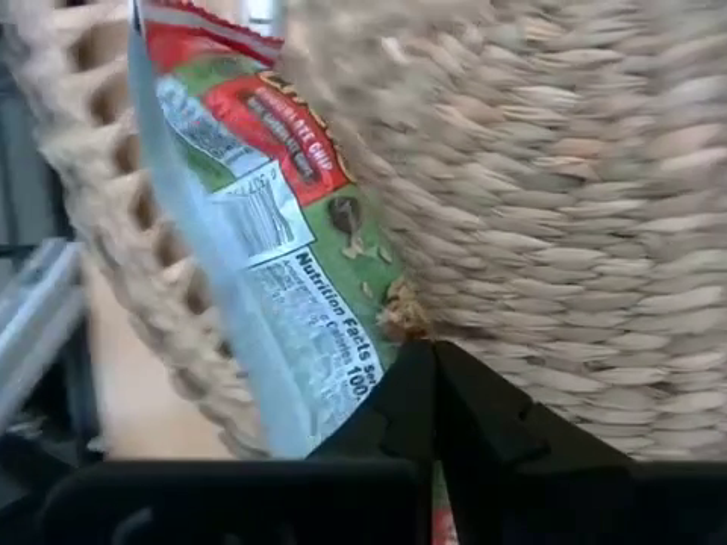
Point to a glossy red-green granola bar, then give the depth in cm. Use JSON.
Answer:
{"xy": [268, 241], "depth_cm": 10.4}

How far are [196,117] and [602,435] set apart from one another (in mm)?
109

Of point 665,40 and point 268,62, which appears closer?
point 665,40

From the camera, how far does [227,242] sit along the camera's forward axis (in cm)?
10.8

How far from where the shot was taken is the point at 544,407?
0.227 feet

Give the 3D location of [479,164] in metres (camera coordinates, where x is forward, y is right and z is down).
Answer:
(0.103, 0.025, -0.023)

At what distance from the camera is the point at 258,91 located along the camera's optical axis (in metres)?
0.11

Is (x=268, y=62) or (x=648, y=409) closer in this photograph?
(x=648, y=409)

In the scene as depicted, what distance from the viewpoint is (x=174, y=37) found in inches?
4.15

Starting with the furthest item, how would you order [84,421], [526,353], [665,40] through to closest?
[84,421] > [526,353] > [665,40]

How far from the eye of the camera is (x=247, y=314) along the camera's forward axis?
0.357ft

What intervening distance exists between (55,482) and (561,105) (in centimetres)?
21.8

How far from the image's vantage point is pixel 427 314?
0.12 metres

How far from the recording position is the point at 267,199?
104 millimetres

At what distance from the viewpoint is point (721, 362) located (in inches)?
3.44

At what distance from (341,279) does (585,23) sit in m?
0.07

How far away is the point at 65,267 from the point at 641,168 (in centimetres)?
18.8

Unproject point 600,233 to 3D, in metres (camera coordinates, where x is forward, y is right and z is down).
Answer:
(0.094, 0.047, -0.008)
